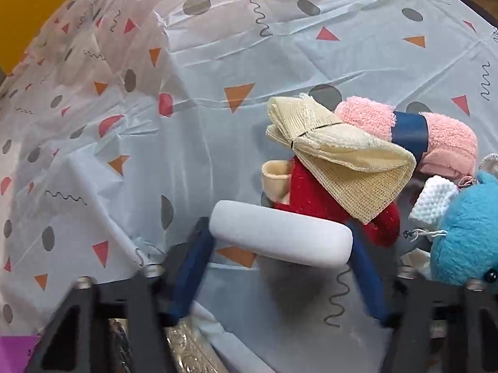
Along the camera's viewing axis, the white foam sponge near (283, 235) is 9.1 centimeters out.
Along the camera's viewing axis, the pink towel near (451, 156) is 15.7 centimeters out.
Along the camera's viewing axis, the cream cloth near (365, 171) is 13.1 centimeters out.
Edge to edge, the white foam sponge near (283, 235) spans 1.9 centimeters.
